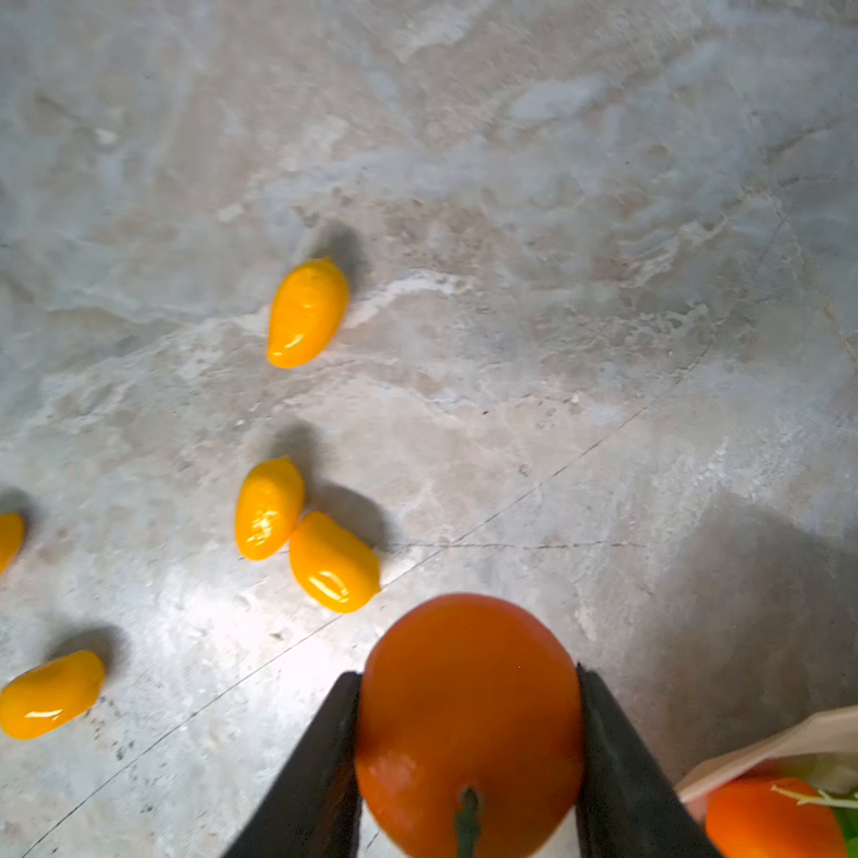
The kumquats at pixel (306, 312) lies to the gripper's left.
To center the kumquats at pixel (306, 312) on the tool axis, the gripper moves 5.4 centimetres left and 4.6 centimetres up.
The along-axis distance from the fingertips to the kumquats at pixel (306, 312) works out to 10.1 centimetres.
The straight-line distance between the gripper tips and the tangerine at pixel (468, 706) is 2.0 centimetres.
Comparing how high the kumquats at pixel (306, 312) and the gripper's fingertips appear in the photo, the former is higher.
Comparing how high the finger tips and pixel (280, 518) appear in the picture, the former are lower.
